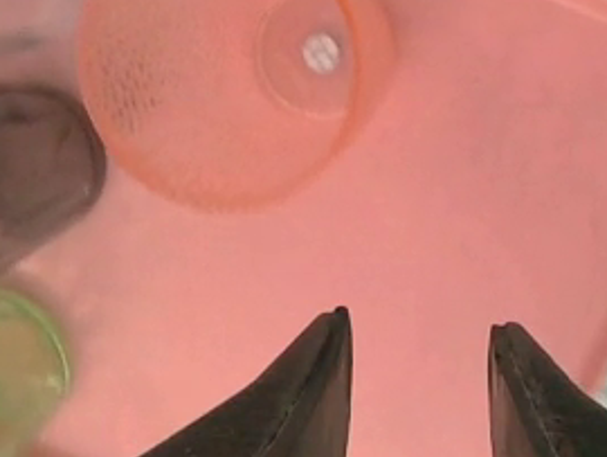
In terms of distance to the camera, between the point at (219, 345) and the tray located at (491, 183) the larger belongs to the point at (219, 345).
The 3D distance between the tray located at (491, 183) and the point at (511, 100) comes to 3.1 cm.
Measured point to point, the point at (221, 174) and the point at (331, 118) are 7.2 cm apart.
Between the point at (149, 332) and the point at (221, 174), the greater distance from the camera belongs to the point at (149, 332).
